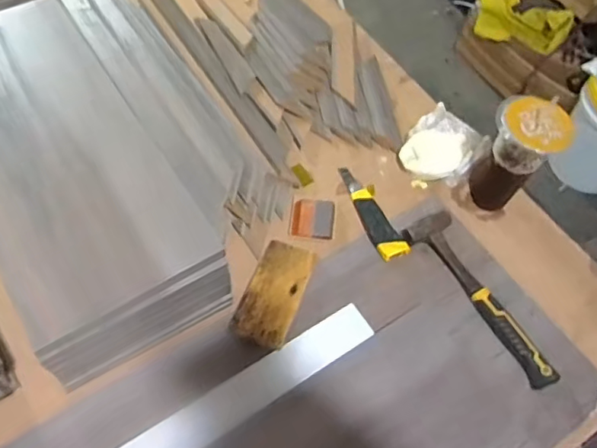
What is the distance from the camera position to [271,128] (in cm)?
88.1

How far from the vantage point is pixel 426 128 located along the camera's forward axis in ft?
2.882

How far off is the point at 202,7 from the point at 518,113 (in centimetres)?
62.2

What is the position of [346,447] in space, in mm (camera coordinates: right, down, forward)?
(56, 259, 633)

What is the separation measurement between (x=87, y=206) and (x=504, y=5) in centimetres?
175.2

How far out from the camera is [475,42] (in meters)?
2.036

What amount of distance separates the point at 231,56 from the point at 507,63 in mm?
1396

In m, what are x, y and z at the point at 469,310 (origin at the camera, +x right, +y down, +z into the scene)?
(0.236, 0.119, 0.754)

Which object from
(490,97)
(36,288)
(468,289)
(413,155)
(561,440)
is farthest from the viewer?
(490,97)

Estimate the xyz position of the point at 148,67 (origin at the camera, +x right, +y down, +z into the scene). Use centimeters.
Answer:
(-22.8, -23.8, 83.3)

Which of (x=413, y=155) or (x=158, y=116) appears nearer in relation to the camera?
(x=158, y=116)

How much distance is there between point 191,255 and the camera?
0.661 m

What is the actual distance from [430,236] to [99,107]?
50.2cm

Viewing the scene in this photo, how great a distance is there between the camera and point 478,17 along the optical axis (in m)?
1.978

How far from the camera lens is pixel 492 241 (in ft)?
2.775

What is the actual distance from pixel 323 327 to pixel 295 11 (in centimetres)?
60.0

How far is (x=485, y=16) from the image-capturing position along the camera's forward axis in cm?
195.8

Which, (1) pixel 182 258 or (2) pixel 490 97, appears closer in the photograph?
(1) pixel 182 258

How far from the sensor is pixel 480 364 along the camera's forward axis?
718 mm

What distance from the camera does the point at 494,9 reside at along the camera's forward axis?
6.348 feet

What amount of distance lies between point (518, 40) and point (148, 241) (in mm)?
1708

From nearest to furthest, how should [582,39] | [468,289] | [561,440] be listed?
[561,440] < [468,289] < [582,39]

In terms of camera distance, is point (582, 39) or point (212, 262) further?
point (582, 39)
